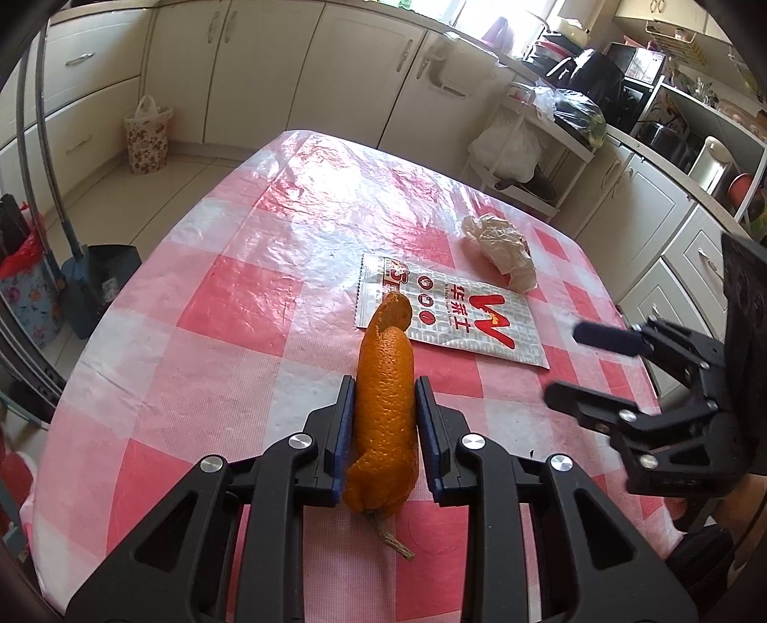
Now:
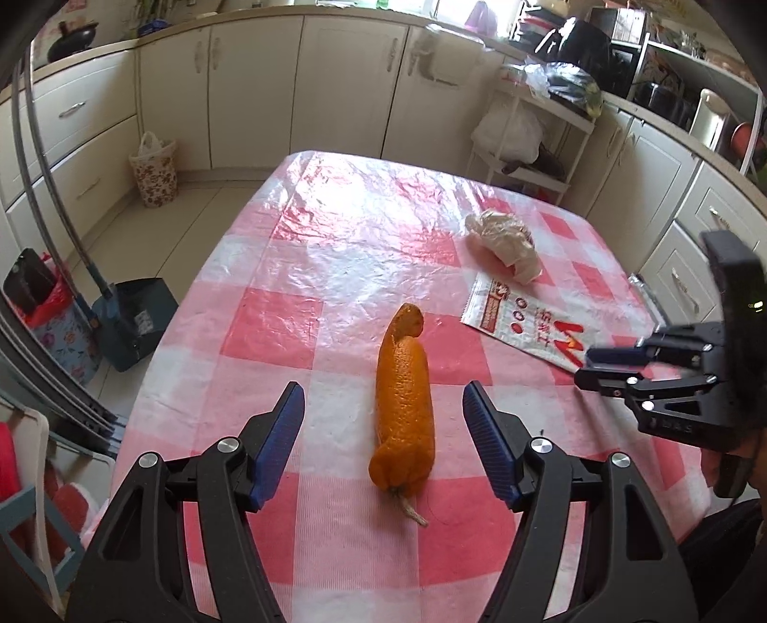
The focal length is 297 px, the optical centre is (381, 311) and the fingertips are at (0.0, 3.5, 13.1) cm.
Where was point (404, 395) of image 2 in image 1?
[388, 398]
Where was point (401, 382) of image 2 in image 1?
[385, 381]
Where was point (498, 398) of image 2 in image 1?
[490, 412]
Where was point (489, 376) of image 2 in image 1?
[480, 388]
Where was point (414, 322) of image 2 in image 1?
[402, 315]
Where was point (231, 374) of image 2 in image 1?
[187, 352]
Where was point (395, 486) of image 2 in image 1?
[372, 509]
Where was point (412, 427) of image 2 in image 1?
[396, 438]
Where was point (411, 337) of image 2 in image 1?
[397, 329]
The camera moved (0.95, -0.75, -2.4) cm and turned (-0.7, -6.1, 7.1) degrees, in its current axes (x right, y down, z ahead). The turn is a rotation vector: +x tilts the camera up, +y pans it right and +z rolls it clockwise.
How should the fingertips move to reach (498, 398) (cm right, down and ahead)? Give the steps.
Same point in image 1: (490, 412)
Lens distortion: small
Without the rotation = (490, 412) rotated by (0.7, 6.1, -7.1) degrees = (539, 396)
Parallax in x = 539 − 498 = 41 px
Pixels from centre = 539 − 381 = 158 px
Depth = (focal length × move right − pixels from centre × move ahead) / parallax = (297 × 0.95 − 158 × (-2.4)) / 41 = (282.15 − (-379.2)) / 41 = 661.35 / 41 = 16.1 cm
Right of the camera ≈ 7.0 cm
Down from the camera ≈ 5.1 cm
Offset = (right, down, depth) − fingertips = (7.0, 5.1, 16.1) − (0.0, 3.5, 13.1) = (7.0, 1.6, 3.0) cm
Would closing now pinch that exact spot? no
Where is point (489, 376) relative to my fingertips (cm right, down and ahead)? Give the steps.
Same point in image 1: (480, 388)
Lens distortion: small
Without the rotation = (480, 388) rotated by (0.7, 6.1, -7.1) degrees = (525, 372)
Parallax in x = 525 − 489 = 36 px
Pixels from centre = 525 − 381 = 144 px
Depth = (focal length × move right − pixels from centre × move ahead) / parallax = (297 × 0.95 − 144 × (-2.4)) / 36 = (282.15 − (-345.6)) / 36 = 627.75 / 36 = 17.4 cm
Right of the camera ≈ 6.7 cm
Down from the camera ≈ 4.1 cm
Offset = (right, down, depth) − fingertips = (6.7, 4.1, 17.4) − (0.0, 3.5, 13.1) = (6.7, 0.6, 4.3) cm
Would closing now pinch that exact spot? no
